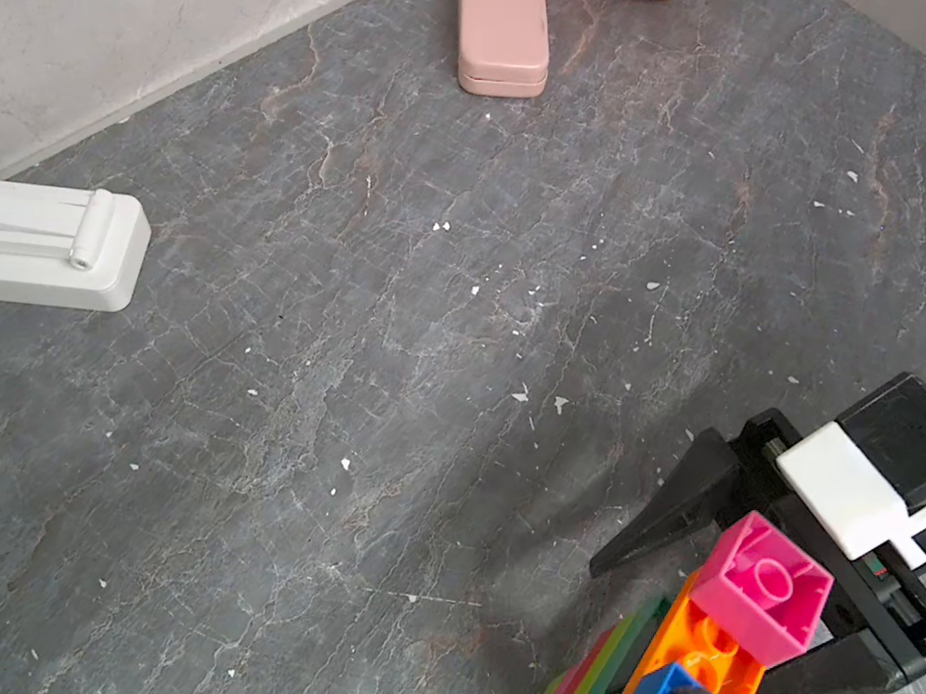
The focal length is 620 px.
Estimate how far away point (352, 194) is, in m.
0.43
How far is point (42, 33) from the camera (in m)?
0.40
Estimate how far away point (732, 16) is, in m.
0.56
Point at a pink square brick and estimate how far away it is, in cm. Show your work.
Position in the image: (762, 587)
Edge pixels: (729, 634), (801, 549)
Size in pixels = sqrt((801 - 729)**2 + (634 - 549)**2) = 111 px
Actual size ~ 3.5 cm
Distance from the camera = focal length * actual size / size in pixels = 620 * 3.5 / 111 = 19.5 cm
